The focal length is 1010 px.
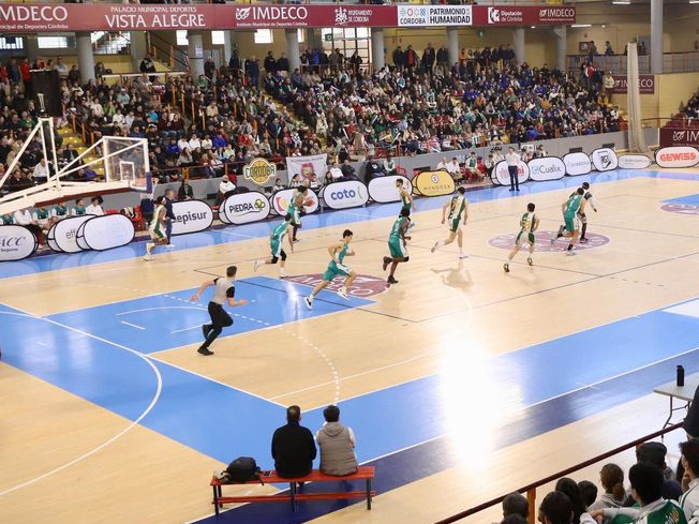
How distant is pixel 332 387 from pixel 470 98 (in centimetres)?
3092

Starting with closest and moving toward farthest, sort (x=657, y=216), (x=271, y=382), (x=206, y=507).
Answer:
(x=206, y=507), (x=271, y=382), (x=657, y=216)

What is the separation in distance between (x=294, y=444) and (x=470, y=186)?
90.2 ft

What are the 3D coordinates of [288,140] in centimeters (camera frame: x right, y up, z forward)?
(-214, 435, 3681)

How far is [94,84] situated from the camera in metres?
35.5

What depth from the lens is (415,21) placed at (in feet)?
143

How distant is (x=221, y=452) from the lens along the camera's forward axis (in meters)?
13.0

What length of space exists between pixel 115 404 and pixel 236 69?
87.5 feet

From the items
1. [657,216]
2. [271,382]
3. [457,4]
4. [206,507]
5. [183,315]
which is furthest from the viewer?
[457,4]

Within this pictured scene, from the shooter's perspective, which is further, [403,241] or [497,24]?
[497,24]

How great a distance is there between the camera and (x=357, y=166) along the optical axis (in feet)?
122

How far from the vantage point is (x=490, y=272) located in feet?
74.5

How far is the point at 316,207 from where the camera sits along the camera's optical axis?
3323cm

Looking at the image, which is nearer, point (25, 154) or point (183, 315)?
point (183, 315)

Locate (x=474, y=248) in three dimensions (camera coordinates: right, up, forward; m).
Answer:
(3.19, 0.36, 25.76)

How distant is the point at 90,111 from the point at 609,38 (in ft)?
98.5

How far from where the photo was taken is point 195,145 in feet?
113

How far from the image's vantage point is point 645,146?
4553 cm

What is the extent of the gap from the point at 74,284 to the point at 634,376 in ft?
45.7

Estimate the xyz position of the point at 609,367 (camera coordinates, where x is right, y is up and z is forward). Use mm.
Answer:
(4026, -1632, 15416)

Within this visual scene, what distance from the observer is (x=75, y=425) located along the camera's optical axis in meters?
14.4

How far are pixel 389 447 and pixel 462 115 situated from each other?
31470mm

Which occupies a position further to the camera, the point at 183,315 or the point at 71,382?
the point at 183,315
